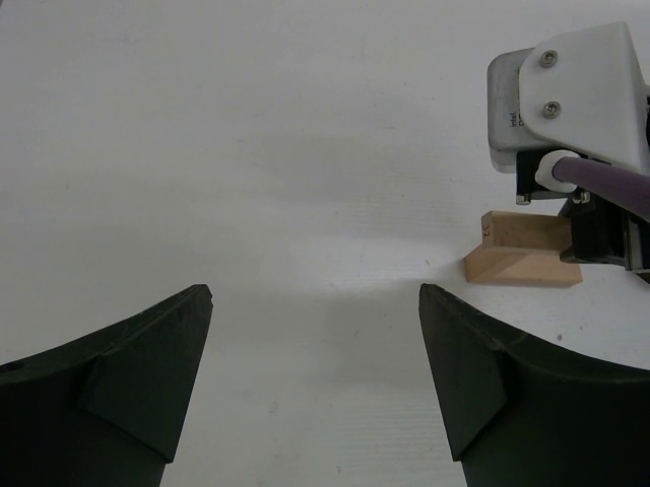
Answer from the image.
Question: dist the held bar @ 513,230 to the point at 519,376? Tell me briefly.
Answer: Somewhere around 9.0 in.

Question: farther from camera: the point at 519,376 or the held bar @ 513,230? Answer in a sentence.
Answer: The held bar @ 513,230 is deeper.

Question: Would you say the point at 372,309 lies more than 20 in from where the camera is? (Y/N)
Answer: N.

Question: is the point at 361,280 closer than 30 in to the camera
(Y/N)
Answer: Y.

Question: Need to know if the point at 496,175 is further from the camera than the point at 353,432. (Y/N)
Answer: Y.

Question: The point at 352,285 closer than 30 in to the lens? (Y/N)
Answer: Y.

